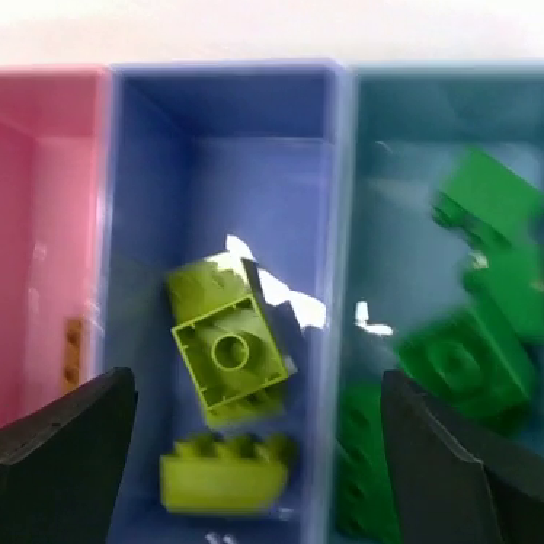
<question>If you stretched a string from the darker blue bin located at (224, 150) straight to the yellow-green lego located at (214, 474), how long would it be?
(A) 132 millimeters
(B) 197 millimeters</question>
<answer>(A) 132 millimeters</answer>
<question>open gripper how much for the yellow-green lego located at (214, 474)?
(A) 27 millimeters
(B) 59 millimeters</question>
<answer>(A) 27 millimeters</answer>
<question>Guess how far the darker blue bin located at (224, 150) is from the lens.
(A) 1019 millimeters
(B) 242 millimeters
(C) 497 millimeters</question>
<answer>(B) 242 millimeters</answer>
